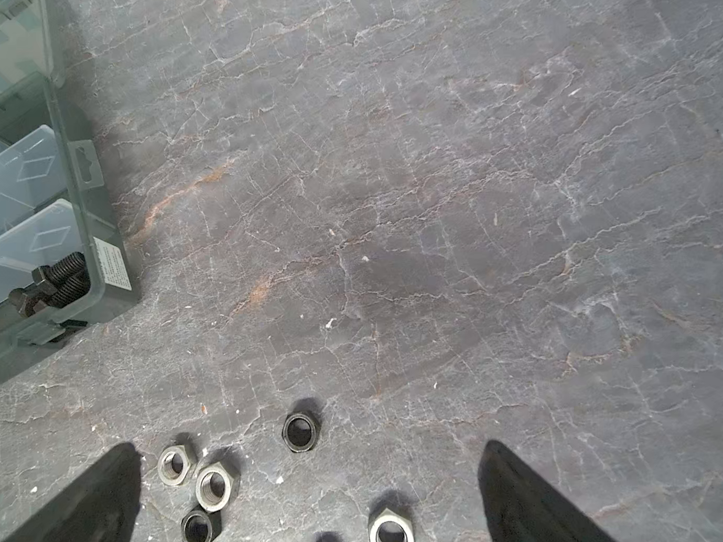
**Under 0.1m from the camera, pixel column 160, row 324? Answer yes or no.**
no

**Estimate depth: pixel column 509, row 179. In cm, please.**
25cm

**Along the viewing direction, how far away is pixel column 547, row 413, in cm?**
21cm

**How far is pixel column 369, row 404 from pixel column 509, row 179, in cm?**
16cm

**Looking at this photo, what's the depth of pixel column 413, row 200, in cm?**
25cm

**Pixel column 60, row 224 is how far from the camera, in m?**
0.22m

